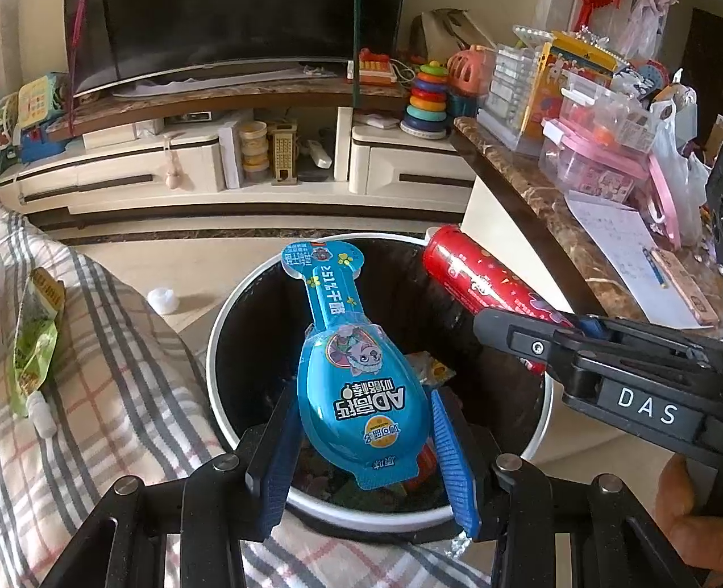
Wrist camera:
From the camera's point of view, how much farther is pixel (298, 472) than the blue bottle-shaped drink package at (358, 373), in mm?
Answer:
97 millimeters
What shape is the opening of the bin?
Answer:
Round
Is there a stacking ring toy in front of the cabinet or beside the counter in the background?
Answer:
Yes, there is a colorful stacking ring toy in the background.
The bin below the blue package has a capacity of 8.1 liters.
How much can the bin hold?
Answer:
8.1 liters
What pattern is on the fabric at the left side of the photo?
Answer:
Plaid
